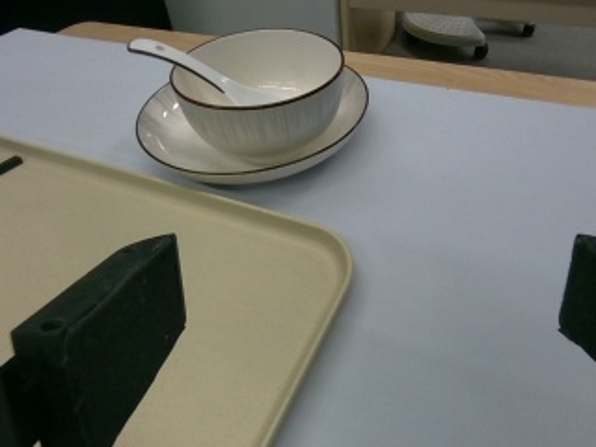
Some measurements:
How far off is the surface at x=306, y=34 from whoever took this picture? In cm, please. 29.7 centimetres
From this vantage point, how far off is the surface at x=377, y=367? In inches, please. 7.5 inches
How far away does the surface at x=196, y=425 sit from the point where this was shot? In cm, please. 18.1 centimetres
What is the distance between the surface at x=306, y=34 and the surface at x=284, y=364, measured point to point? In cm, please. 23.0 centimetres
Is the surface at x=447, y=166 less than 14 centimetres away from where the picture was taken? no
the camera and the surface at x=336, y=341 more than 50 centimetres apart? no
